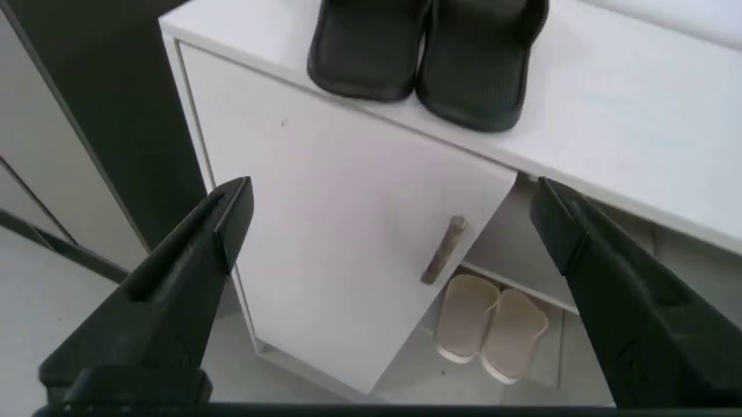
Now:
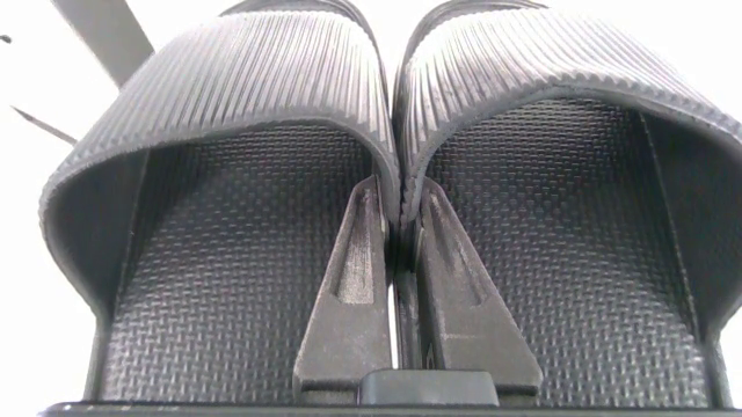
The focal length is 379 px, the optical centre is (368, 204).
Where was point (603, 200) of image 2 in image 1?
out of view
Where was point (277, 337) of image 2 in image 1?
out of view
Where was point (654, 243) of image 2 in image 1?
out of view
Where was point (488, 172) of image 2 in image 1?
out of view
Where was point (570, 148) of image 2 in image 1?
out of view
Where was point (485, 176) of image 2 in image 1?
out of view
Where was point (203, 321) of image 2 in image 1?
out of view
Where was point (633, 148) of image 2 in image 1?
out of view
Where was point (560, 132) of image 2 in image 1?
out of view
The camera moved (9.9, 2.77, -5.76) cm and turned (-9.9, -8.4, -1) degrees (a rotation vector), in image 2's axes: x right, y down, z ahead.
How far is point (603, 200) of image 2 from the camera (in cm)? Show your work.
Same point in image 1: out of view, so can't triangulate
Depth by eye: about 13.5 cm
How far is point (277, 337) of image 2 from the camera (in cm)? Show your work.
Same point in image 1: out of view, so can't triangulate
Depth by eye: about 11.6 cm
